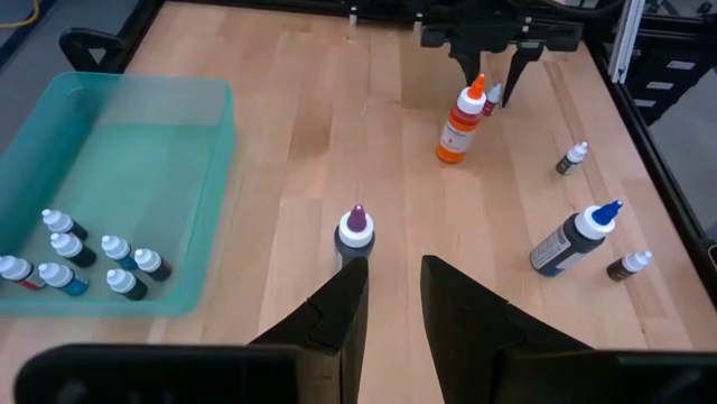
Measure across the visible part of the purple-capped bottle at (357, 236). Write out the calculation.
Physical span ≈ 3.3 cm
Opposite edges: (334, 238), (374, 235)
Span in pixels = sqrt((374 - 334)^2 + (238 - 235)^2) = 40 px
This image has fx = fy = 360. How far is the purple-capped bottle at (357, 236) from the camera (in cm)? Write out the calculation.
Depth = focal length * physical span / span in pixels = 360 * 3.3 / 40 = 29.7 cm
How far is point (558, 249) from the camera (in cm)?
34.6
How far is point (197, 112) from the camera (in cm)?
43.7
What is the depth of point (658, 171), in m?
0.470
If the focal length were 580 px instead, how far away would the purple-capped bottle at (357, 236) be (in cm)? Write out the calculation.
Depth = focal length * physical span / span in pixels = 580 * 3.3 / 40 = 47.9 cm
